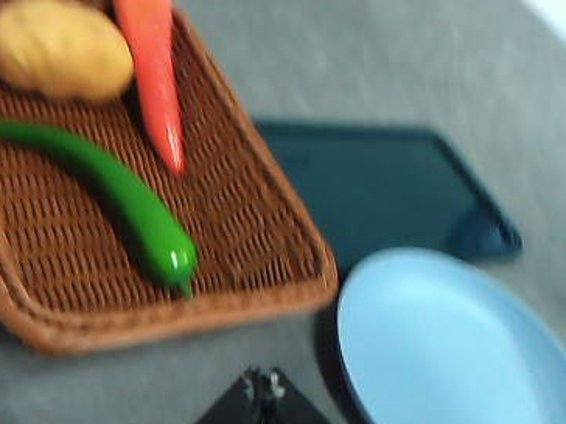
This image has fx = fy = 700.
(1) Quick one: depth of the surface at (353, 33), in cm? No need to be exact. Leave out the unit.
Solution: 78
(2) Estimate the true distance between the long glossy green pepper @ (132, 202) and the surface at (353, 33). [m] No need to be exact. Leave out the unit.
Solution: 0.45
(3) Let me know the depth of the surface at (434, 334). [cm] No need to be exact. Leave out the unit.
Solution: 50
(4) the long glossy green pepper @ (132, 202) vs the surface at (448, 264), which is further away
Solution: surface at (448, 264)
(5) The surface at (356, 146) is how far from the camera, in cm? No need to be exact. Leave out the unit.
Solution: 62
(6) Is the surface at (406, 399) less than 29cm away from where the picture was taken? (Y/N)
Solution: N
